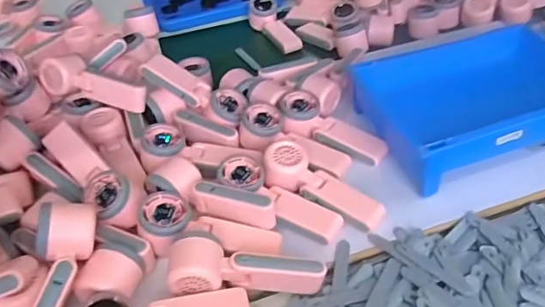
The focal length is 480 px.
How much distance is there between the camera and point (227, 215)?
1.889 ft

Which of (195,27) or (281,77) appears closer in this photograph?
(281,77)

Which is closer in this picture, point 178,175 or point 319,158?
point 178,175

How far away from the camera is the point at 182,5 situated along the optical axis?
1.098m

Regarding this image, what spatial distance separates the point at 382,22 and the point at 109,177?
0.598 m

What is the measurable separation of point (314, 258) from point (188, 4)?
2.433ft

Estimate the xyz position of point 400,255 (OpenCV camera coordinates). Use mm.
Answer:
(148, 117, 550)

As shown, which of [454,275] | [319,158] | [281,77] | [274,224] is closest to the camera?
[454,275]

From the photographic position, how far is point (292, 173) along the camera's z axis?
614mm

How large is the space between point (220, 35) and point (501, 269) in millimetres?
715

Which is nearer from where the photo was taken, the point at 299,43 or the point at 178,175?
the point at 178,175

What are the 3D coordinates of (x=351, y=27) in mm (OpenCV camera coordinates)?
(146, -233, 889)

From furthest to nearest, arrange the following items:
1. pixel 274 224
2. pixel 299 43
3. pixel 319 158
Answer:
pixel 299 43, pixel 319 158, pixel 274 224

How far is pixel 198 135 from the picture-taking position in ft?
2.269

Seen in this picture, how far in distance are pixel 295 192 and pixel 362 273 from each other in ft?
0.435

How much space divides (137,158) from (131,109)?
0.084 metres

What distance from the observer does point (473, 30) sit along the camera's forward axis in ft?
3.053

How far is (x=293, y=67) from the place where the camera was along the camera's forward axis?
0.771 m

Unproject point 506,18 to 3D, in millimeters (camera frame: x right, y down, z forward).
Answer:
(451, -260, 922)

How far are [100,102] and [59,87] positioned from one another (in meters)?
0.062

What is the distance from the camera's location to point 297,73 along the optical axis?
0.767 metres

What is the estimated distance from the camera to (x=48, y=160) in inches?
23.70

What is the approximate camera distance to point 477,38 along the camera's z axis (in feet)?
2.497
